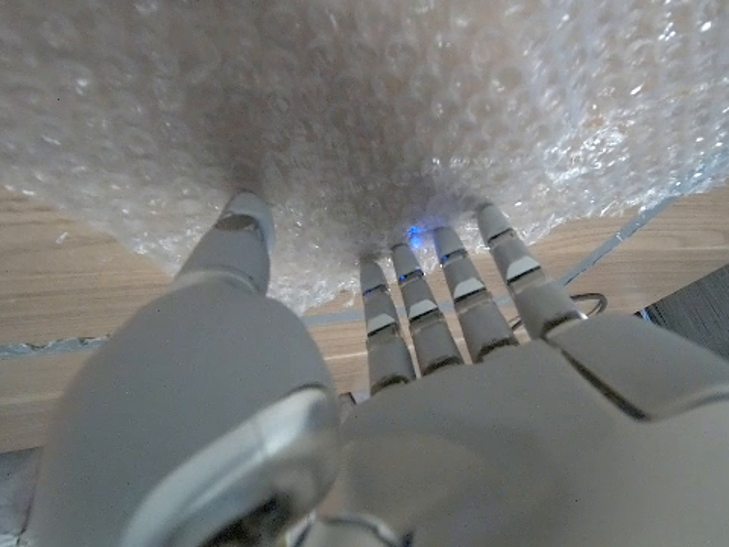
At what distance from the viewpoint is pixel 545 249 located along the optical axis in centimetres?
22.9

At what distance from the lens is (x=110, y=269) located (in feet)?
0.585

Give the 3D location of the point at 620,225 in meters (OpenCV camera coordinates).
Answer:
(0.178, -0.031, 0.216)

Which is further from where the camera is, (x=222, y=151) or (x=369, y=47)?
(x=222, y=151)

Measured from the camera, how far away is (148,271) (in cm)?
18.4

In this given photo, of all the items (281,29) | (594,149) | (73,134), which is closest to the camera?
(281,29)

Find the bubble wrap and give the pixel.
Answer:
(380, 105)

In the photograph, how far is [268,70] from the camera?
10.7cm

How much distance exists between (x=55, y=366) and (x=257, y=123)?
24.6cm

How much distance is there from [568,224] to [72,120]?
0.236m

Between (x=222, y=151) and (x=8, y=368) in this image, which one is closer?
(x=222, y=151)

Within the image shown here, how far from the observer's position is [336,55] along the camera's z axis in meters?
0.105

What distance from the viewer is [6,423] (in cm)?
34.0

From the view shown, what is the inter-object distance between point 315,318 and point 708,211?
0.298 m

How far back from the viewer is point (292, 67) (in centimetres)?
10.7

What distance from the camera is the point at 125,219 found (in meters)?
0.149

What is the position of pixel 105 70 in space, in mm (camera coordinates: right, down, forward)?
(-70, -51, 104)
